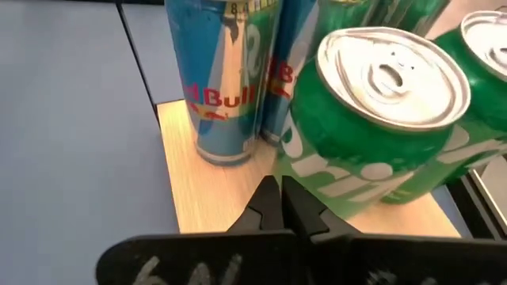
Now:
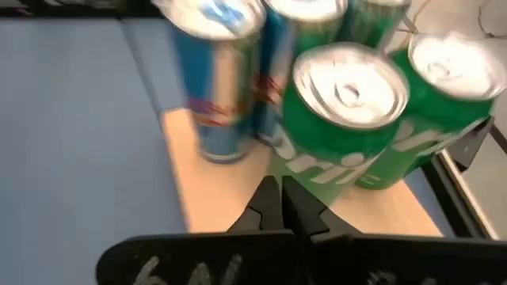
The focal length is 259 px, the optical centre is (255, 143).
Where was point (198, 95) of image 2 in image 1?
[198, 80]
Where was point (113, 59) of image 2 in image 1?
[111, 48]
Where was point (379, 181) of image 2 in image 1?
[406, 196]
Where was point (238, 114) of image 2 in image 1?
[243, 106]
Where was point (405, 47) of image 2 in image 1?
[455, 28]
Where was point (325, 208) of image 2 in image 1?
on the gripper
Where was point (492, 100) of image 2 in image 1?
out of view
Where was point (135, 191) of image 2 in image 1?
[123, 191]
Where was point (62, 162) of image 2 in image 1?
[44, 155]
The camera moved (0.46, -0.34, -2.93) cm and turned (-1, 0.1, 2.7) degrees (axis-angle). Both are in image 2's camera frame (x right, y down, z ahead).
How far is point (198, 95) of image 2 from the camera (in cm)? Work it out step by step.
Match in image 1: (198, 80)
Lens distortion: small
Corrected for the turn = (198, 80) rotated by (1, -0.1, -2.7) degrees = (194, 78)
Shift in y = 78 - 95 = -17 px
Pixels from centre = 78 - 143 = -65 px
Depth = (focal length × move down - pixels from centre × move ahead) / shift = (259 × (-0.34) - (-65) × (-2.93)) / (-17) = (-88.06 - 190.45) / (-17) = -278.51 / (-17) = 16.4 cm
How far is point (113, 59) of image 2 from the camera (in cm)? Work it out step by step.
Match in image 1: (111, 48)
Lens distortion: small
Corrected for the turn = (111, 48) rotated by (1, -0.1, -2.7) degrees = (105, 50)
Shift in y = 50 - 59 = -9 px, too small to triangulate
Estimated depth ≈ 37.6 cm
